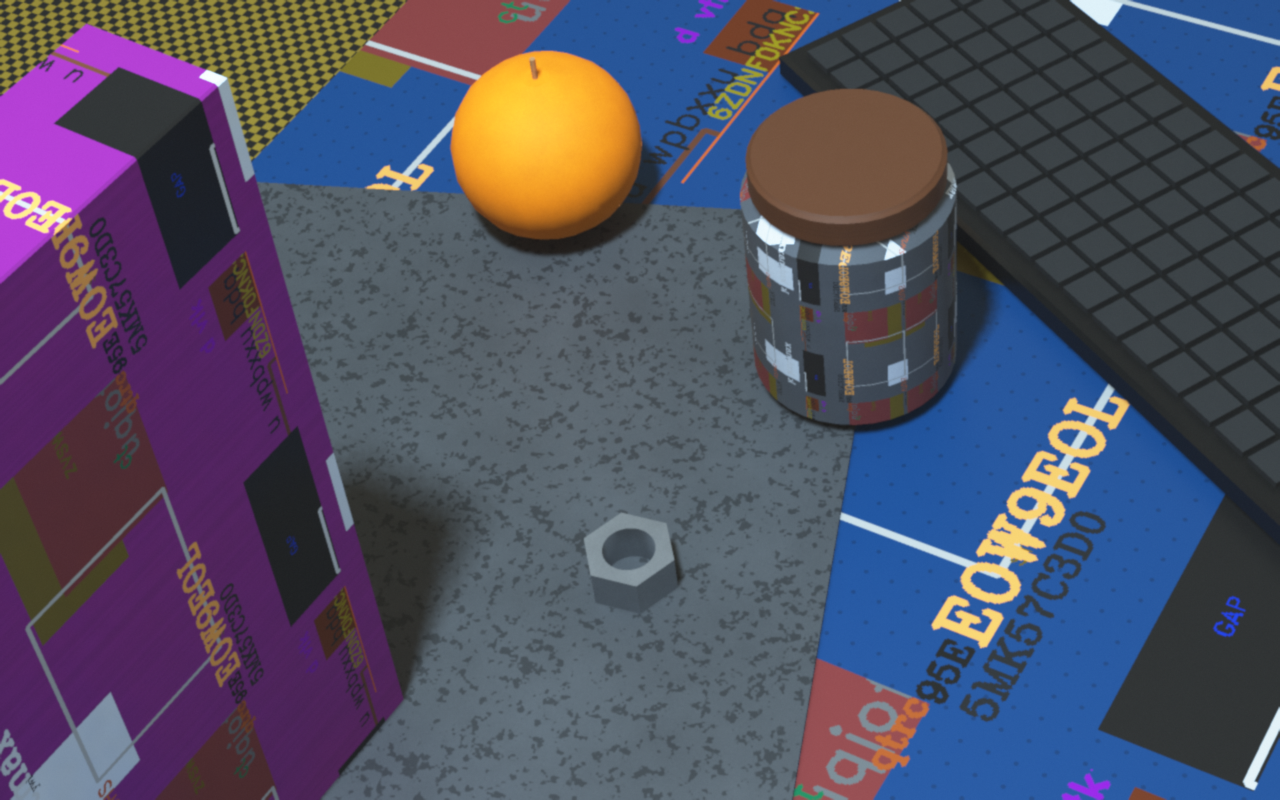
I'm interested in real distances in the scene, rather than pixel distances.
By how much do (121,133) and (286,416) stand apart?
13.0cm

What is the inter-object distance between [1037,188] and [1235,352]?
0.123 m

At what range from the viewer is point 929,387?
3.177 feet

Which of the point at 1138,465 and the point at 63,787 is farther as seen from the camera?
the point at 1138,465

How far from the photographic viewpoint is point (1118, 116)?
1064 mm

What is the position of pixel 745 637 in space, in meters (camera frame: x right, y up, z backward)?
(0.039, -0.089, -0.909)

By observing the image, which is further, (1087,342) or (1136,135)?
(1136,135)

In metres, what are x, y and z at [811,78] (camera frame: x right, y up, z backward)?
(0.078, 0.146, -1.106)

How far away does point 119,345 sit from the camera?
2.256 ft

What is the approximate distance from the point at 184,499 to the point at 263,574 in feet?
0.199

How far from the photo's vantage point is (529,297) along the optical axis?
3.424ft

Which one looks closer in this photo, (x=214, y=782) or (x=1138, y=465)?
(x=214, y=782)

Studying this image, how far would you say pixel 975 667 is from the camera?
892 millimetres

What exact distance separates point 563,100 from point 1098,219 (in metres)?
0.231

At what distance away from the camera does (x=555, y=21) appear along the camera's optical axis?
1.174 meters

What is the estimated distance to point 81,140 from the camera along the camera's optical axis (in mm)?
672

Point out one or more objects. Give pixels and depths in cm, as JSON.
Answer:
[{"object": "nut", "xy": [625, 544], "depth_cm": 93.5}]

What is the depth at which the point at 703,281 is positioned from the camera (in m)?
1.040
